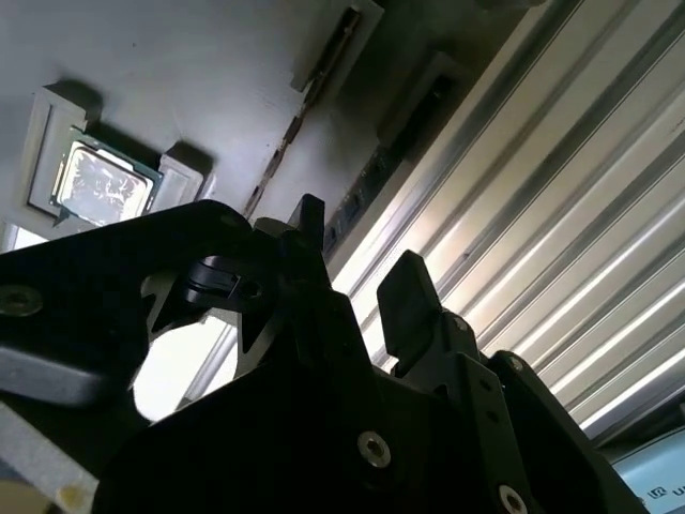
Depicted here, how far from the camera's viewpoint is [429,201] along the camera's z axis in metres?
0.191

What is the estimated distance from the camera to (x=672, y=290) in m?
0.213

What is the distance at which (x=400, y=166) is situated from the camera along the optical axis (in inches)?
6.36

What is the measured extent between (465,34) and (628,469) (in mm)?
252

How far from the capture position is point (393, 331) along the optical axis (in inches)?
5.27

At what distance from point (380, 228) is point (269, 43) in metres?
0.090

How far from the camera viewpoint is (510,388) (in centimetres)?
10.2

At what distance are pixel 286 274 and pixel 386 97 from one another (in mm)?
95

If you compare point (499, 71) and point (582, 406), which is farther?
point (582, 406)

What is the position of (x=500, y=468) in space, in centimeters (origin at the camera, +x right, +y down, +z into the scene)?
(2.6, 3.4, 6.8)

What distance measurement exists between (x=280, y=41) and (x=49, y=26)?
0.083 meters

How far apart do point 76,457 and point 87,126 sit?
0.472 feet

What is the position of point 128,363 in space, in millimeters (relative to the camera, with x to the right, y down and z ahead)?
(-33, 17, 65)

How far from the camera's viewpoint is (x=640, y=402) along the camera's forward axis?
25.3cm

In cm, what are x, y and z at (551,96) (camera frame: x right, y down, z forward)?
(8.4, -6.4, 16.8)

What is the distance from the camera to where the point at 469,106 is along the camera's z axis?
17.0 cm

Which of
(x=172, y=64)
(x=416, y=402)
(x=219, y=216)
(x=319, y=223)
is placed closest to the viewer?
(x=416, y=402)

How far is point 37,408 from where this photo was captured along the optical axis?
61 mm

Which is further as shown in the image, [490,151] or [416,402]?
[490,151]

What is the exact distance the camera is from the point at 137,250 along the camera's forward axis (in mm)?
85

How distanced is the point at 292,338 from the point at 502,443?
4.4 cm

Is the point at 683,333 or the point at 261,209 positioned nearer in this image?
the point at 261,209

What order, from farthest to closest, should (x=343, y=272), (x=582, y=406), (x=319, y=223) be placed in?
1. (x=582, y=406)
2. (x=343, y=272)
3. (x=319, y=223)
